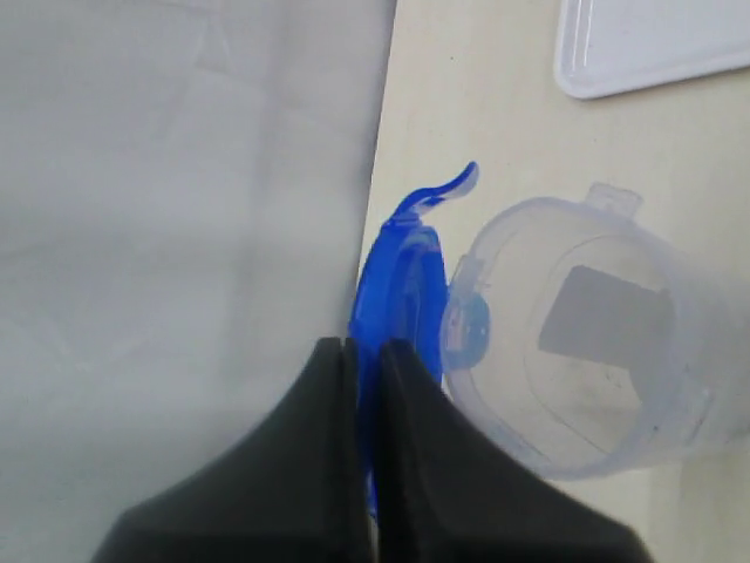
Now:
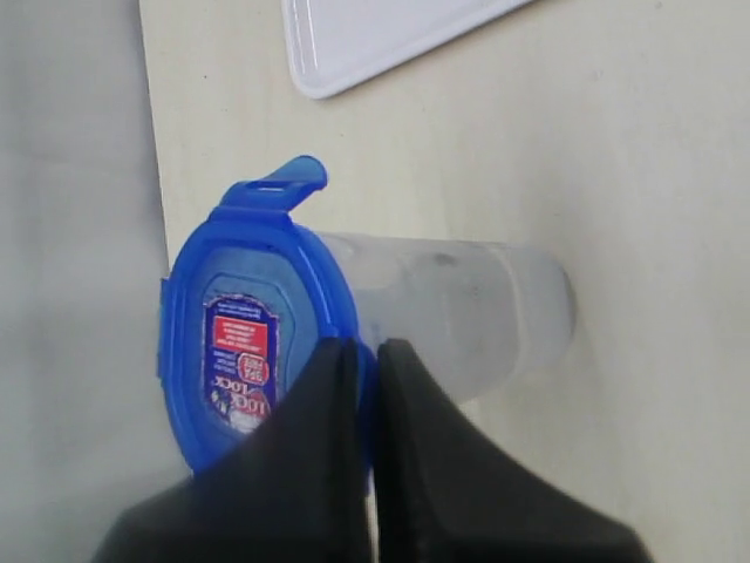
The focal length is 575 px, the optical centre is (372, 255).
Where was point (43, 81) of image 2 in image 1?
[305, 35]
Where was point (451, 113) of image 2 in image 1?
[746, 139]
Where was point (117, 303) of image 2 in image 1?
[312, 252]
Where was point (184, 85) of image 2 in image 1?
[427, 63]
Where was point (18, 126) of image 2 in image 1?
[275, 70]
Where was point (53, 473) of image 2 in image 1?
[224, 387]
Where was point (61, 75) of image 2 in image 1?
[320, 33]
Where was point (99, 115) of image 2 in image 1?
[340, 76]
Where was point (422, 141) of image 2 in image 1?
[697, 163]
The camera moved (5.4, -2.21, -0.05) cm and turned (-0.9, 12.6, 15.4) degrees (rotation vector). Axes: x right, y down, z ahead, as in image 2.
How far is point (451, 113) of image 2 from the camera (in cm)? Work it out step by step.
In image 1: (746, 139)
Lens distortion: small
With the camera's turn undone = (746, 139) rotated by (0.9, -12.6, -15.4) degrees = (549, 71)
Disparity in x = 549 − 451 = 98 px
Pixels from centre = 549 − 372 = 177 px
Depth = (focal length × move right − pixels from centre × move ahead) ÷ disparity = (575 × 5.4 − 177 × (-0.05)) ÷ 98 = (3105 − (-8.85)) ÷ 98 = 3113.85 ÷ 98 = 31.8 cm
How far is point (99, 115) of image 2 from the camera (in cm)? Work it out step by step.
In image 1: (340, 76)
Lens distortion: small
With the camera's turn undone = (340, 76) rotated by (0.9, -12.6, -15.4) degrees = (159, 91)
Disparity in x = 159 − 99 = 60 px
Pixels from centre = 159 − 372 = -213 px
Depth = (focal length × move right − pixels from centre × move ahead) ÷ disparity = (575 × 5.4 − (-213) × (-0.05)) ÷ 60 = (3105 − 10.65) ÷ 60 = 3094.35 ÷ 60 = 51.6 cm
